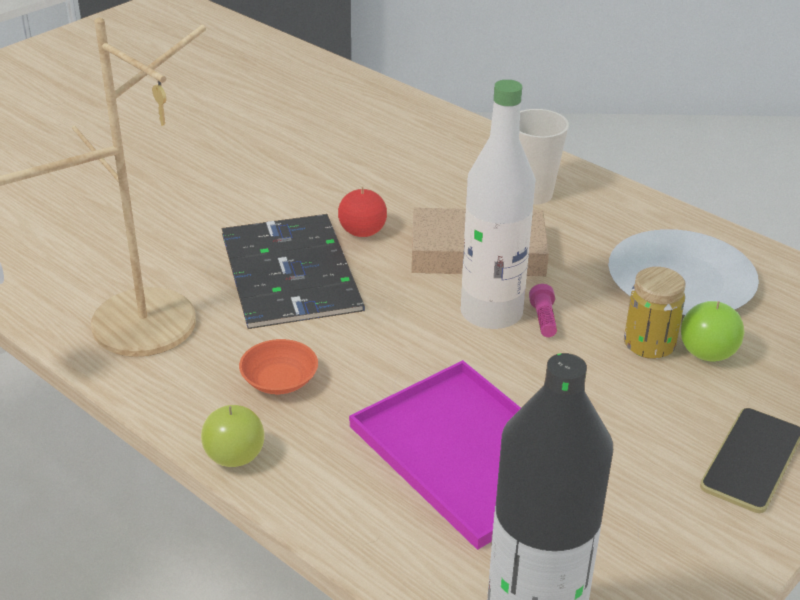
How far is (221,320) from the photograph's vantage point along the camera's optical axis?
1.435 meters

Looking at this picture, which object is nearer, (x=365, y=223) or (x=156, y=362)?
(x=156, y=362)

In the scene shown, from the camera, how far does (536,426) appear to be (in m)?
0.908

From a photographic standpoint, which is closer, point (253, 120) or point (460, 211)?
point (460, 211)

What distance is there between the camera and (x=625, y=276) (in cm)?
149.7

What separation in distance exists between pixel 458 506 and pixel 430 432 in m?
0.110

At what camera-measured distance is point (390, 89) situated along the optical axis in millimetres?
1916

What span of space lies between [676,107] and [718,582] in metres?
2.872

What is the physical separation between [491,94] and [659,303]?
8.285 feet

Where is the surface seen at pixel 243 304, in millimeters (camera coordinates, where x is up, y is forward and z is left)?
(-5, 1445, 189)

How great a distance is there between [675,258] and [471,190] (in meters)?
0.350

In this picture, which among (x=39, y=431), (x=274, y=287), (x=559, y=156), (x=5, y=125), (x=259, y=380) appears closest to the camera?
(x=259, y=380)

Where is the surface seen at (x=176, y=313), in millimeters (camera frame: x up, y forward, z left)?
(-16, 1422, 265)

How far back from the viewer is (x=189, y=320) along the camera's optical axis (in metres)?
1.411

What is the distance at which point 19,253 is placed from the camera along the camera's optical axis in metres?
1.540

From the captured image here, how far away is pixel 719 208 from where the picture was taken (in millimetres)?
3376

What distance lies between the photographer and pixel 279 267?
59.33 inches
